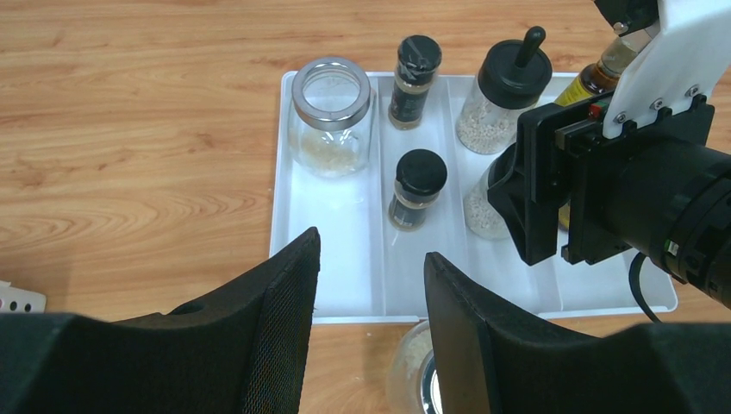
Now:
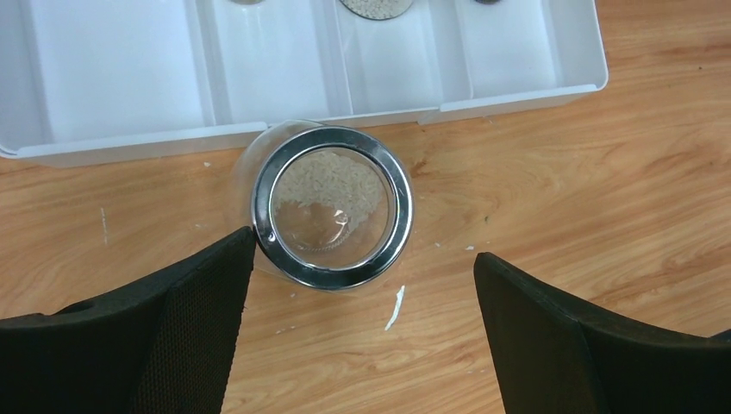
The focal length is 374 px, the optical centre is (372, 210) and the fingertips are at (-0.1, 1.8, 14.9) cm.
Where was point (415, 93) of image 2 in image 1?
[519, 297]
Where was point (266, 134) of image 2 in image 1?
[419, 327]
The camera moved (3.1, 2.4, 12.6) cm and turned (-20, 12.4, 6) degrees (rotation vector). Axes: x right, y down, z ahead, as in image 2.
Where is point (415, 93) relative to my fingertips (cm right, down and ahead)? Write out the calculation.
In image 1: (519, 297)
Lens distortion: small
Corrected for the turn = (519, 297) rotated by (20, -12.4, -6) degrees = (431, 153)
Disparity in y = 153 − 93 = 60 px
Pixels from centre = 153 − 210 = -57 px
Depth = (focal length × move down − pixels from centre × move ahead) / disparity = (374 × 2.4 − (-57) × 12.6) / 60 = (897.6 − (-718.2)) / 60 = 1615.8 / 60 = 26.9 cm
Right of the camera = (x − centre x) × depth / focal length = (415 − 372) × 26.9 / 374 = 3.1 cm
Down from the camera = (y − centre y) × depth / focal length = (93 − 210) × 26.9 / 374 = -8.4 cm
Offset = (right, down, depth) − fingertips = (3.1, -8.4, 26.9) − (-0.1, 1.8, 14.9) = (3.2, -10.2, 12.0) cm
Would closing now pinch that exact spot? no
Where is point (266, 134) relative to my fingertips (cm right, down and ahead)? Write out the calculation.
In image 1: (419, 327)
Lens distortion: small
Corrected for the turn = (419, 327) rotated by (20, -12.4, -6) degrees = (341, 191)
Disparity in x = 341 − 266 = 75 px
Pixels from centre = 341 − 372 = -31 px
Depth = (focal length × move right − pixels from centre × move ahead) / disparity = (374 × 3.1 − (-31) × 12.6) / 75 = (1159.4 − (-390.6)) / 75 = 1550 / 75 = 20.7 cm
Right of the camera = (x − centre x) × depth / focal length = (266 − 372) × 20.7 / 374 = -5.9 cm
Down from the camera = (y − centre y) × depth / focal length = (134 − 210) × 20.7 / 374 = -4.2 cm
Offset = (right, down, depth) − fingertips = (-5.9, -4.2, 20.7) − (-0.1, 1.8, 14.9) = (-5.8, -6.0, 5.8) cm
Would closing now pinch that exact spot? no
